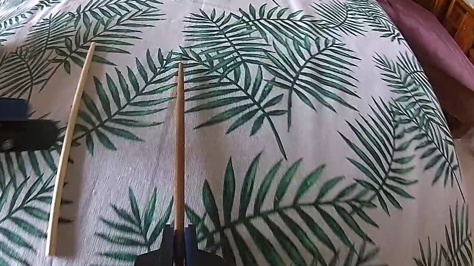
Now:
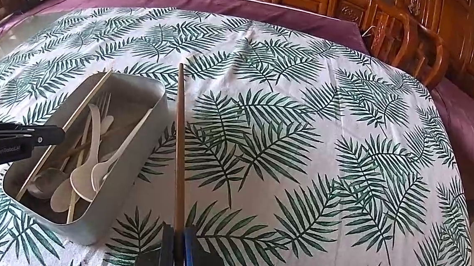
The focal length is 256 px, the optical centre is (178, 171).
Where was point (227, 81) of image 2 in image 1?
[72, 0]
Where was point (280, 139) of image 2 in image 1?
[106, 29]
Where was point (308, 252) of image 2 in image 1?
[109, 145]
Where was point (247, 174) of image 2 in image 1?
[53, 73]
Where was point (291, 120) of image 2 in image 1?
[129, 10]
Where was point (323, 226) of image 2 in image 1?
[140, 107]
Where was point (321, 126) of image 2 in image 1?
[169, 6]
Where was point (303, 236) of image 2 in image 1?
[105, 124]
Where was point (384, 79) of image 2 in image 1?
out of view
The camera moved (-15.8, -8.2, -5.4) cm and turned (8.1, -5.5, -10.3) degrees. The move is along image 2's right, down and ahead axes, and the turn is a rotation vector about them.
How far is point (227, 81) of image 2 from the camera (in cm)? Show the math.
Same point in image 1: (72, 0)
Lens distortion: too large to triangulate
Estimated depth ≈ 38.0 cm
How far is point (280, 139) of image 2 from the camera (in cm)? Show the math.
Same point in image 1: (106, 29)
Lens distortion: too large to triangulate
Estimated depth ≈ 30.8 cm
